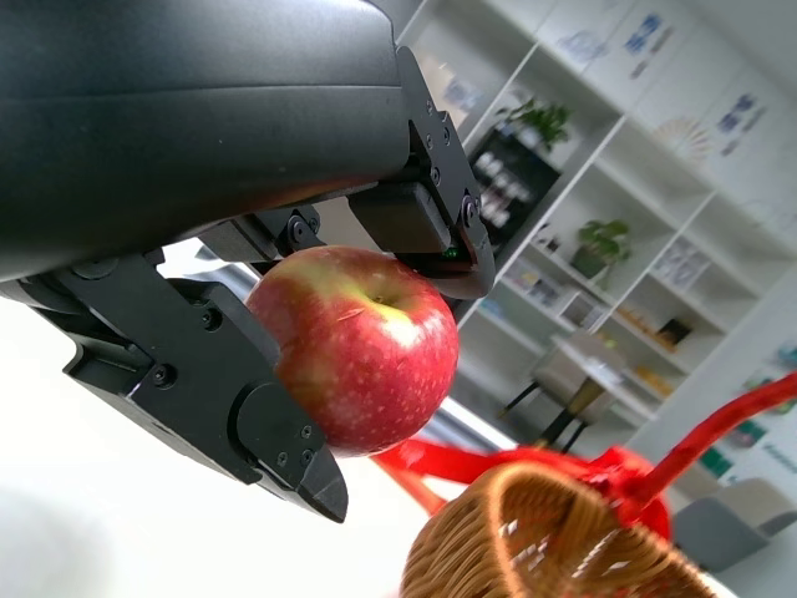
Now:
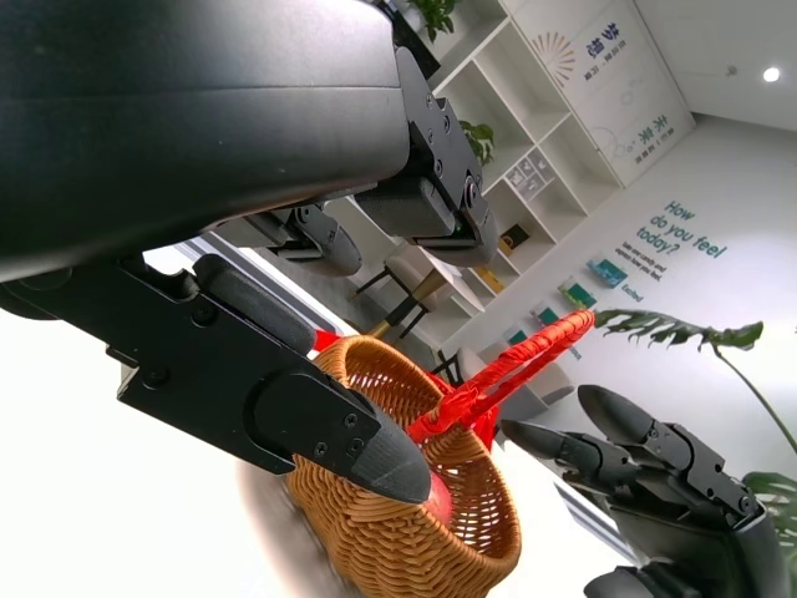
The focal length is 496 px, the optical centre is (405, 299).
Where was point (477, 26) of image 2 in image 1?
[593, 130]
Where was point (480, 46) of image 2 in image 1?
[599, 148]
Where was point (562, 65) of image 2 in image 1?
[693, 147]
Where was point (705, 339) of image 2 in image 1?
out of view
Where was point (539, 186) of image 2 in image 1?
[693, 273]
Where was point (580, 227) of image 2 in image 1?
[756, 312]
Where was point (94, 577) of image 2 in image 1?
out of view
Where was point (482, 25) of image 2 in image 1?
[598, 128]
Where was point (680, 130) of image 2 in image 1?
out of view
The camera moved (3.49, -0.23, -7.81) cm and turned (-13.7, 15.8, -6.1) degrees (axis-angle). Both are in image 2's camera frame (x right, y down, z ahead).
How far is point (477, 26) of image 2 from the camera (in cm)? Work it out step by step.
Same point in image 1: (593, 130)
Lens distortion: small
Corrected for the turn = (593, 130) rotated by (13.7, -15.8, 6.1) degrees = (483, 17)
Disparity in y = 17 - 26 = -9 px, too small to triangulate
Depth ~ 369.1 cm
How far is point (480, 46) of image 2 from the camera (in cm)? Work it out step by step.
Same point in image 1: (599, 148)
Lens distortion: small
Corrected for the turn = (599, 148) rotated by (13.7, -15.8, 6.1) degrees = (486, 38)
Disparity in y = 38 - 46 = -8 px, too small to triangulate
Depth ~ 355.1 cm
